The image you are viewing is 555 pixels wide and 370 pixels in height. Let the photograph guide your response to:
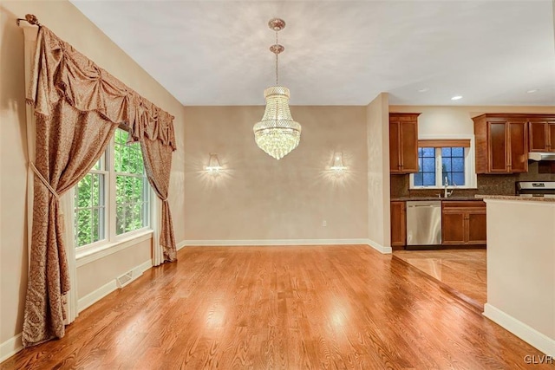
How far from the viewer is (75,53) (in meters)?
2.37

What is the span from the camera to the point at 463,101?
5.61 metres

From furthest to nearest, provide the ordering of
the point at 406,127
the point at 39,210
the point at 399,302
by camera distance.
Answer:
the point at 406,127 > the point at 399,302 > the point at 39,210

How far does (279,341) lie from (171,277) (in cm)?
212

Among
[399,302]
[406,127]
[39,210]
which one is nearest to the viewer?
[39,210]

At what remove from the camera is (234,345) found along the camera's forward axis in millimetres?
2062

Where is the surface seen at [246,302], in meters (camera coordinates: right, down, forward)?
(-0.32, 1.21, 2.83)

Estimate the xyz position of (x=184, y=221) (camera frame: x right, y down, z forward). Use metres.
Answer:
(-1.93, 0.75, 5.68)

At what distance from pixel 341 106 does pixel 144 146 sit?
391 cm

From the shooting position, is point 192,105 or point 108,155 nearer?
point 108,155

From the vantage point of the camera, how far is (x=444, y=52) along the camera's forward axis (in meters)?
3.55

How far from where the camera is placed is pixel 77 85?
7.72 ft

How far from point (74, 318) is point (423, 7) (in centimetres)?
436

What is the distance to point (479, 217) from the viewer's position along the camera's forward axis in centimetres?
530

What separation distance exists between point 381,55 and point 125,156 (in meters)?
3.67

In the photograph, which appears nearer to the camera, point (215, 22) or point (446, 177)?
point (215, 22)

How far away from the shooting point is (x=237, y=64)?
3.80m

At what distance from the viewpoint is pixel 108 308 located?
270 cm

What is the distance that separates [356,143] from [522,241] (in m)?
3.86

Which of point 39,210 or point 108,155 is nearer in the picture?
point 39,210

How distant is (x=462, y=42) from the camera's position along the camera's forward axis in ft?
10.8

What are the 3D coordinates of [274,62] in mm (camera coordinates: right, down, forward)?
(-42, -1673, 3758)

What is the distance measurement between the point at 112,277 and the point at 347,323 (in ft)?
8.72
